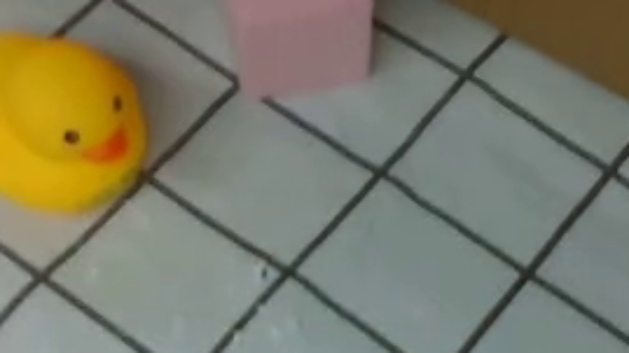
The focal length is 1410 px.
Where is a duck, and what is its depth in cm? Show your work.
Pixel: (50, 125)
Edges: (51, 38), (51, 211)
Size in the image = 211 - 38 = 173 px
Real size ~ 4.4 cm
Distance from the camera = focal length * real size / size in the image = 1410 * 4.4 / 173 = 35.9 cm
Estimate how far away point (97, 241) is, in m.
0.363
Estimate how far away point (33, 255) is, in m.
0.360
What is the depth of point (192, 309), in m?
0.356
